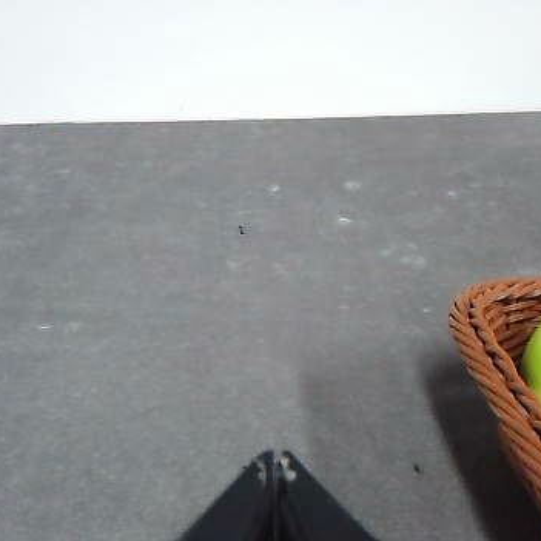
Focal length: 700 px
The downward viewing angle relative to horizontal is 28°.
